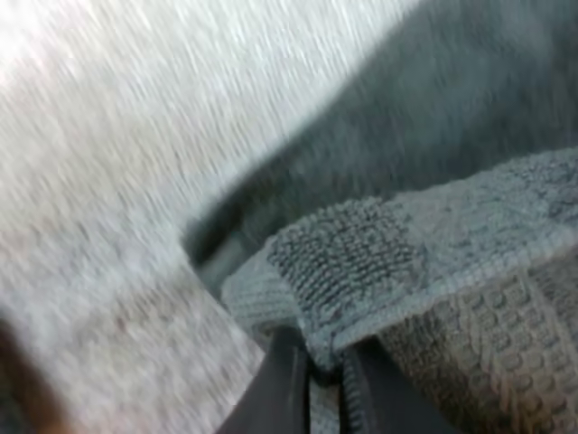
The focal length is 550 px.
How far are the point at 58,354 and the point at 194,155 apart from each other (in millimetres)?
81

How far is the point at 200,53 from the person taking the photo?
0.663 feet

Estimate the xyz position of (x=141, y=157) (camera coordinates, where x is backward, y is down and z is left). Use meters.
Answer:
(-0.195, -0.024, 0.056)

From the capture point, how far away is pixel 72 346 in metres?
0.185

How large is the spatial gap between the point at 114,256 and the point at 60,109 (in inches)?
2.16

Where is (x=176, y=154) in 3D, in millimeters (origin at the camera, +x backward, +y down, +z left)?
(-197, -26, 44)

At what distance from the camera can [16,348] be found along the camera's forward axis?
0.183 meters

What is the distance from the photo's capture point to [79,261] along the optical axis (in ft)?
0.618

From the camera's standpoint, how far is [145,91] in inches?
7.79

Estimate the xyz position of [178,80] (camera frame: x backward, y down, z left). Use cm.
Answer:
(-20.0, -5.3, 4.4)

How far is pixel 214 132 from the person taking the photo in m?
0.199

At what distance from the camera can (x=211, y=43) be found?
0.203 m

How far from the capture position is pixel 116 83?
0.647ft

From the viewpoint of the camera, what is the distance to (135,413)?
0.185 meters

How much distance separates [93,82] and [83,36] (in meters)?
0.017

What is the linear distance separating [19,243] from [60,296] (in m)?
0.023

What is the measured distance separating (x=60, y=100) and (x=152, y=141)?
0.112 ft

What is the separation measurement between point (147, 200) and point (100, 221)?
17 millimetres
